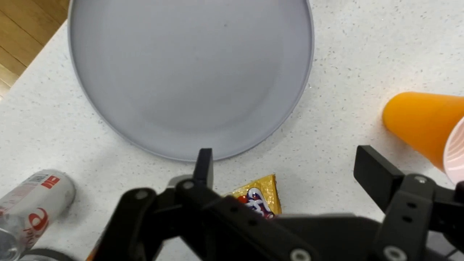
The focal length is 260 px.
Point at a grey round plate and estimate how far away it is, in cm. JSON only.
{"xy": [195, 72], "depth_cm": 31.1}
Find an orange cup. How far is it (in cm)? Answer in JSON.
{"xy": [421, 119], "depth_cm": 27.6}
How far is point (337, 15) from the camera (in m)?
0.31
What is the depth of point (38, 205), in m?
0.28
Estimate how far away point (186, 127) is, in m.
0.33
